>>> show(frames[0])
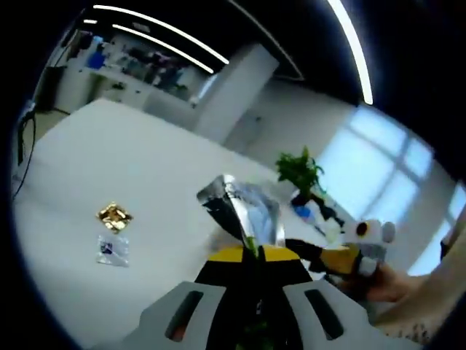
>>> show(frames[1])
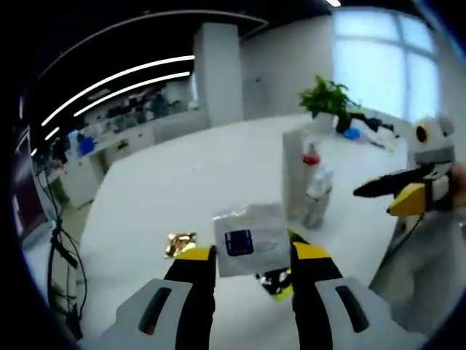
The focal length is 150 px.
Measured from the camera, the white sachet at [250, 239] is 0.12 m away.
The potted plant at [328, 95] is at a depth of 0.77 m.
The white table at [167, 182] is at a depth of 0.48 m.
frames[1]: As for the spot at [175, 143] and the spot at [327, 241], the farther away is the spot at [175, 143].
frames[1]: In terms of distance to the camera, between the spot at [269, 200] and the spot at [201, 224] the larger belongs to the spot at [269, 200].
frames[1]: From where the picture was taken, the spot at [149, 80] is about 3.36 m away.
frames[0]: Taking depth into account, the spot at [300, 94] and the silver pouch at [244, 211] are 3.25 m apart.
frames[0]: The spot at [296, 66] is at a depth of 2.27 m.
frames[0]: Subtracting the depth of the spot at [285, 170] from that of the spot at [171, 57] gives 2.32 m.
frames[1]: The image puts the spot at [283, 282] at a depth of 0.20 m.
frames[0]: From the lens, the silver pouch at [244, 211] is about 0.12 m away.
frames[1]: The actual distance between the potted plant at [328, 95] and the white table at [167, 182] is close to 0.99 m.
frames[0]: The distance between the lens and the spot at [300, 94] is 2.66 m.
